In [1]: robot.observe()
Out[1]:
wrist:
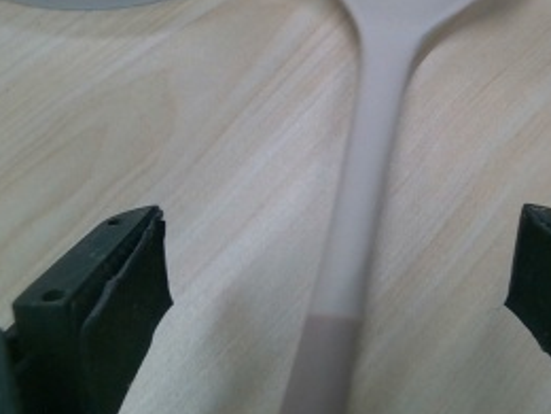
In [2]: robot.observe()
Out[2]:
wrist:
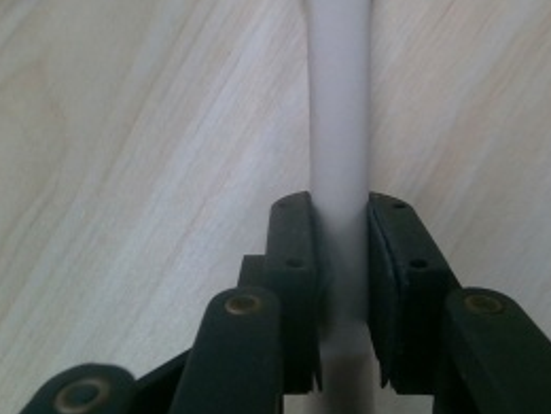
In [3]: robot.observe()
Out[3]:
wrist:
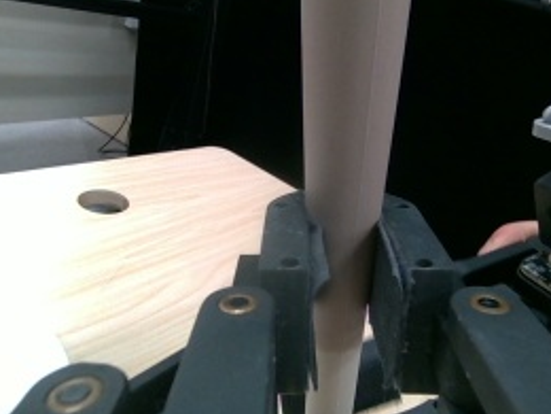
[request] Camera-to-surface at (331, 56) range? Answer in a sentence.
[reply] The surface at (331, 56) sits about 7.4 centimetres away.
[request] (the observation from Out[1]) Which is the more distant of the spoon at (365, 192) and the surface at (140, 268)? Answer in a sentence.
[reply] I'd go with the spoon at (365, 192).
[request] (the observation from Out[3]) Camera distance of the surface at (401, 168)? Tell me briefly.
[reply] Roughly 123.8 centimetres.
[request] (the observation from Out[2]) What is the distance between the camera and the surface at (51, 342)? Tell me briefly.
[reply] About 13.0 centimetres.
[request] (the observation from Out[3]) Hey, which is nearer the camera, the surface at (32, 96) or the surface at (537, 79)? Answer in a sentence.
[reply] Pretty sure it's the surface at (537, 79).
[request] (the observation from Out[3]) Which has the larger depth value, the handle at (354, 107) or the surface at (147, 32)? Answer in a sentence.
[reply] The farther one is the surface at (147, 32).
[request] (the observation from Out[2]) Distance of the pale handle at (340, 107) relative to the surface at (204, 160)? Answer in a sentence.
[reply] I get 4.5 centimetres.
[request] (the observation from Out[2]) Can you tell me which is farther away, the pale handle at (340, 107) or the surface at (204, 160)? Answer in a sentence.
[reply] The surface at (204, 160), it's more distant.
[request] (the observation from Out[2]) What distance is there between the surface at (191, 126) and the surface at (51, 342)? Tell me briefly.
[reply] Around 7.1 centimetres.
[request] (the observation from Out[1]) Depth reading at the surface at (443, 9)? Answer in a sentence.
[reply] It's roughly 17.1 centimetres from the lens.
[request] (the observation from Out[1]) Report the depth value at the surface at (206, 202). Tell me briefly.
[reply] Close to 15.3 centimetres.
